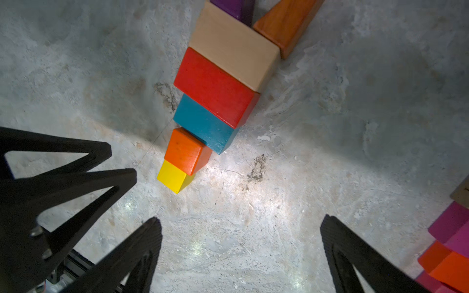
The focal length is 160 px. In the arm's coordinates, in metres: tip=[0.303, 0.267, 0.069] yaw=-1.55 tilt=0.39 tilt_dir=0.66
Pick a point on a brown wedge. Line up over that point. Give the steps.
Brown wedge: at (286, 22)
Going straight down, the gripper lands at: (255, 191)
Gap right in the image ≈ 0.022 m
Gap up in the image ≈ 0.121 m
Image right, in the arm's axes = (cos(yaw), sin(yaw)) = (cos(-1.55), sin(-1.55)) = (0.021, -1.000)
Image up, in the arm's axes = (-sin(yaw), cos(yaw)) = (1.000, 0.021)
Move = gap right × image right + gap up × image up = 0.022 × (0.021, -1.000) + 0.121 × (1.000, 0.021) = (0.121, -0.019) m
New position = tip + move = (0.303, 0.267) + (0.121, -0.019) = (0.424, 0.248) m
Length of the move = √(0.121² + (-0.019)²) = 0.122 m
Lined up before moving (within 0.02 m)? 0.122 ≥ 0.02, so no
